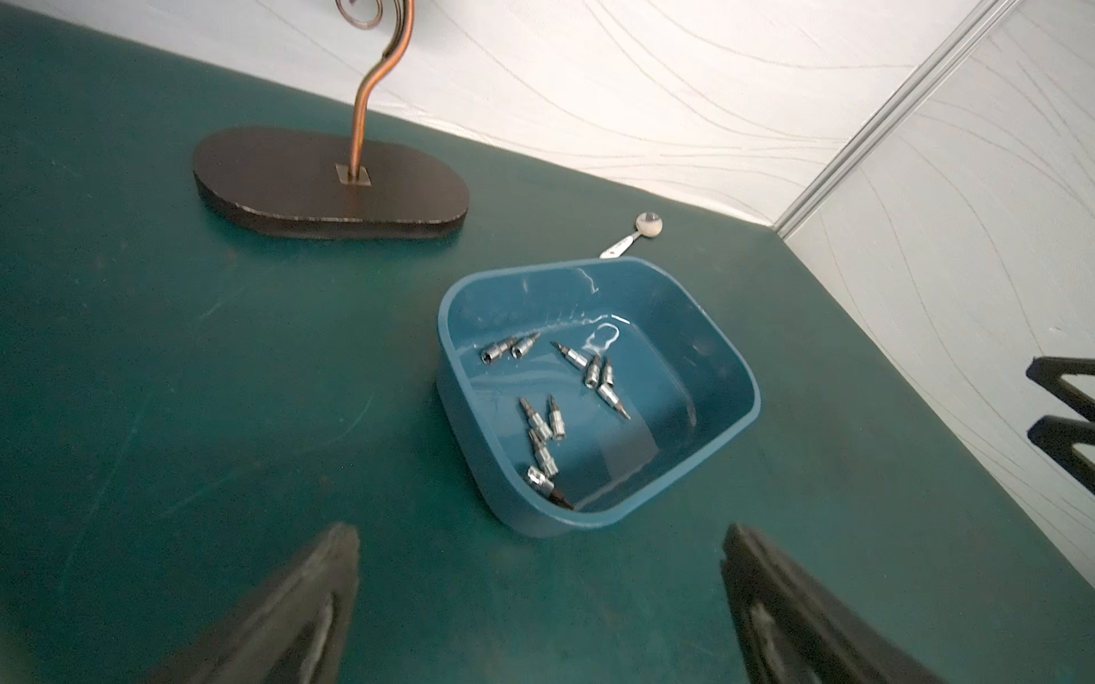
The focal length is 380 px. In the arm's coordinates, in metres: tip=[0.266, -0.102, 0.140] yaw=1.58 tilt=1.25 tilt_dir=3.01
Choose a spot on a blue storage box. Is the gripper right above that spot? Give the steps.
Blue storage box: pixel (613, 307)
Going straight down, the gripper lands at: (436, 631)
Error right in the picture ~ 0.123 m
Error up in the picture ~ 0.245 m
Picture right, in the arm's axes = (cos(yaw), sin(yaw)) = (cos(1.58), sin(1.58)) = (-0.009, 1.000)
Picture up, in the arm's axes = (-sin(yaw), cos(yaw)) = (-1.000, -0.009)
Move = error right * picture right + error up * picture up = 0.123 * (-0.009, 1.000) + 0.245 * (-1.000, -0.009) = (-0.246, 0.121) m
Target = tip + move = (0.266, -0.102) + (-0.246, 0.121) = (0.020, 0.019) m
Length of the move = sqrt((-0.246)**2 + 0.121**2) = 0.274 m
Lined up (within 0.02 m)? 0.274 >= 0.02, so no
